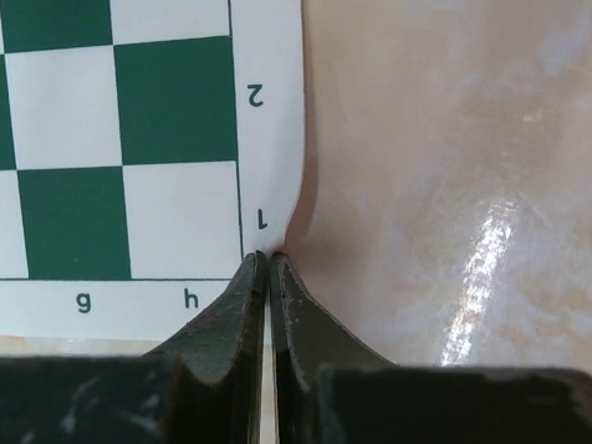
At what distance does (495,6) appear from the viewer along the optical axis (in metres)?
0.13

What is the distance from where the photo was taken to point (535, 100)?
0.14m

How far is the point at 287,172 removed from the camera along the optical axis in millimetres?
145

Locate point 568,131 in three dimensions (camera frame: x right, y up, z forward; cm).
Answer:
(7.6, 2.5, 13.5)

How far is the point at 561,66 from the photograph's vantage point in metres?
0.13

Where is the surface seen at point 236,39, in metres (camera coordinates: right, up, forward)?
(-0.017, 0.053, 0.139)

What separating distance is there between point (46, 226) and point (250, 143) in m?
0.07

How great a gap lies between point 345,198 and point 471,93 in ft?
0.15

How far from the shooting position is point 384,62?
0.450ft

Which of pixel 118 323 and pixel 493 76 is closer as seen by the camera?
pixel 493 76

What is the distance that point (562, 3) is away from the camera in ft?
0.43

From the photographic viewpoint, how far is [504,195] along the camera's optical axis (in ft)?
0.46

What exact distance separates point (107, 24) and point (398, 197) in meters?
0.10

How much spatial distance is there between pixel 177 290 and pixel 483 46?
116 millimetres

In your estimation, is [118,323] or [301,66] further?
[118,323]

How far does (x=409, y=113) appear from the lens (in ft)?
0.46

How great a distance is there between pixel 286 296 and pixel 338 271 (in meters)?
0.05

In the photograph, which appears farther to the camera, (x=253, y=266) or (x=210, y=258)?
(x=210, y=258)

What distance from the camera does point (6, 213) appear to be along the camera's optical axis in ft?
0.52

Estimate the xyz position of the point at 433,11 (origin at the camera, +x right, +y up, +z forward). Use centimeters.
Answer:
(3.8, 5.9, 13.4)

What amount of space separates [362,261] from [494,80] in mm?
64
